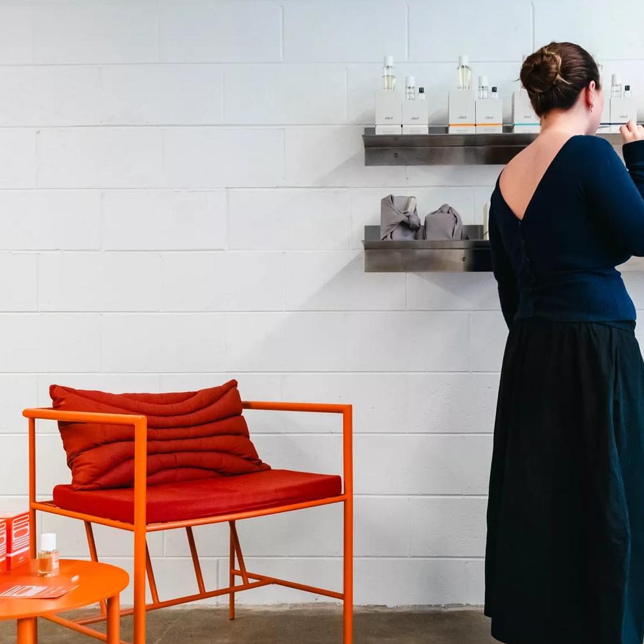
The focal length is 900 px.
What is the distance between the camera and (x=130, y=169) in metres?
3.15

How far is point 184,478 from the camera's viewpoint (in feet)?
8.47

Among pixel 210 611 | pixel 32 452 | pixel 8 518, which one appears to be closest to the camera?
pixel 8 518

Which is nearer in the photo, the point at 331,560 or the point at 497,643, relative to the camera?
the point at 497,643

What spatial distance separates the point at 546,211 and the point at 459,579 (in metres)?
1.41

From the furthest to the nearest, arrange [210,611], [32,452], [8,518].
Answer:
[210,611] → [32,452] → [8,518]

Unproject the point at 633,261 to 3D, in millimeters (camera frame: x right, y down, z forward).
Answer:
(1031, -200, 2919)

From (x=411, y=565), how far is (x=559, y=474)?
999 millimetres

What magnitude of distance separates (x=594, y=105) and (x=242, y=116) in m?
1.29

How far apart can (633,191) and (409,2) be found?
129 cm

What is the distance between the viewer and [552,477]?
86.8 inches

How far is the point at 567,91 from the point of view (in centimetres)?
223

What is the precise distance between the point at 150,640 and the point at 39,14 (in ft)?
6.91

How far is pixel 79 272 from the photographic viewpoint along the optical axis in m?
3.15

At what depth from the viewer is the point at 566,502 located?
2191 millimetres

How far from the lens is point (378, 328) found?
10.1 feet

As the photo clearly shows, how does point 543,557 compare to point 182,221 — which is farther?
point 182,221

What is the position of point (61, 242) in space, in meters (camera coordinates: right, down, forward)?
(-0.89, -0.27, 3.16)

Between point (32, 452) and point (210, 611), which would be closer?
point (32, 452)

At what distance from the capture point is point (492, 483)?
2396 millimetres

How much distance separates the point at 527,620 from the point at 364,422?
3.33 feet

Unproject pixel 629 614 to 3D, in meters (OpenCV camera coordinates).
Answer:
(0.77, 0.73, 2.16)

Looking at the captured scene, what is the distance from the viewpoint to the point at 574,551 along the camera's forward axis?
85.8 inches
